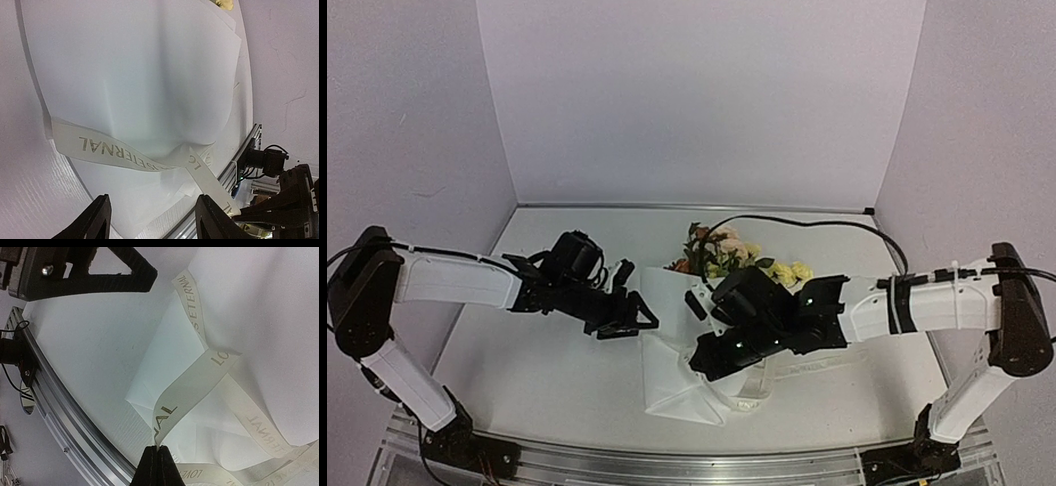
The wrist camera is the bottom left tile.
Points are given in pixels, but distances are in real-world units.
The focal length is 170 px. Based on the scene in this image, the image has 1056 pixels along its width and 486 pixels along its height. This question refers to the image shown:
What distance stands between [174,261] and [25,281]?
0.208m

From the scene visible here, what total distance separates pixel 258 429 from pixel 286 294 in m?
0.132

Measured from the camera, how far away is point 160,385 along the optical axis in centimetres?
20.8

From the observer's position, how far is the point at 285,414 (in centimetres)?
12.3

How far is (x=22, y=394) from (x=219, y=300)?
46.9 centimetres

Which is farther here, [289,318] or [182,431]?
[182,431]

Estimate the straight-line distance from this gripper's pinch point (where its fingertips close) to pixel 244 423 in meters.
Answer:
0.100

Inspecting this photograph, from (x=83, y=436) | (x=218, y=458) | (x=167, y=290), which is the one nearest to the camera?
(x=218, y=458)

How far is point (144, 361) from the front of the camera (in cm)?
21.3

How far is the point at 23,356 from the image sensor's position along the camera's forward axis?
0.333m

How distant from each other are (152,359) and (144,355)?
0.071 ft

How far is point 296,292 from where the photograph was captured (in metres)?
0.112

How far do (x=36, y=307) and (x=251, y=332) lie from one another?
48.9 cm

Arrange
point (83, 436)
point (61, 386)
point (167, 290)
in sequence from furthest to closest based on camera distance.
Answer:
point (61, 386), point (83, 436), point (167, 290)

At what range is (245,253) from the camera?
14.5 cm

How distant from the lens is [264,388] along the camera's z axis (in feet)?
0.444

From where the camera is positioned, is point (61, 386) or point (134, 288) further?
point (61, 386)

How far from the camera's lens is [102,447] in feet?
0.761

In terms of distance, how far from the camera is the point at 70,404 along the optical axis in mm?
269

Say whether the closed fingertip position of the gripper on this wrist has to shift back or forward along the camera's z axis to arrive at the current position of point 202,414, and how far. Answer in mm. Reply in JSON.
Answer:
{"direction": "forward", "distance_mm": 81}

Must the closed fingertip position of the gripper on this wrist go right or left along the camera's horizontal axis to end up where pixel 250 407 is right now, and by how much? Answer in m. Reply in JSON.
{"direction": "right", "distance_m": 0.087}

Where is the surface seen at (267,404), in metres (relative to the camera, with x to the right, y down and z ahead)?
(0.103, 0.035, 0.134)

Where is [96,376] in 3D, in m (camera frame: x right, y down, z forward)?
(-0.091, 0.015, 0.255)

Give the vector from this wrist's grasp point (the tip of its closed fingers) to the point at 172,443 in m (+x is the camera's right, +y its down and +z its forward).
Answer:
(0.018, 0.042, 0.100)

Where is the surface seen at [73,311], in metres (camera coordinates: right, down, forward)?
(-0.159, -0.107, 0.294)

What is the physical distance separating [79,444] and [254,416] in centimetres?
26.2

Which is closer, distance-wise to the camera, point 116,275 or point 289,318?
point 116,275
